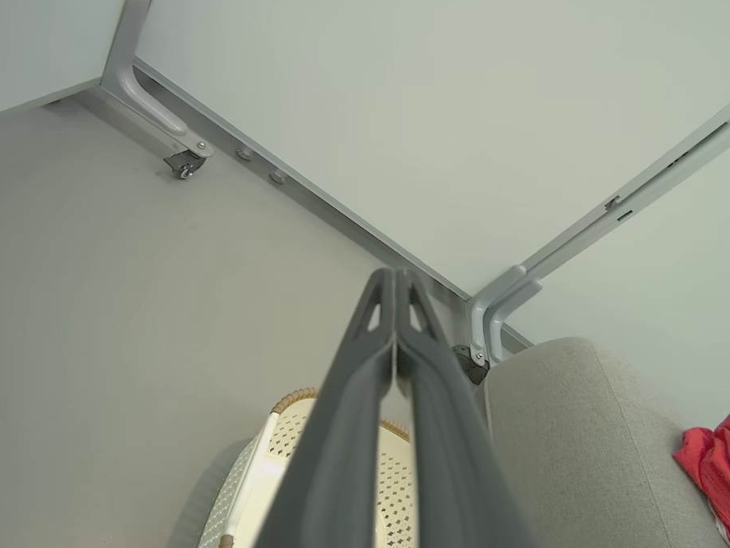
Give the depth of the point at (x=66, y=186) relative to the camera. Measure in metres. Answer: I'd say 0.606m.
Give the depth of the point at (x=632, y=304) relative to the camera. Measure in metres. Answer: I'd say 0.980m.
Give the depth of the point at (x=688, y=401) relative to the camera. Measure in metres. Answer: I'd say 1.184m.
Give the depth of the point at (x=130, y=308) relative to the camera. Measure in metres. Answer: I'd say 0.561m.
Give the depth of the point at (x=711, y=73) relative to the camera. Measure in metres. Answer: I'd say 0.645m.
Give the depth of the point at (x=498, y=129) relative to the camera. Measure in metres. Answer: I'd say 0.757m.
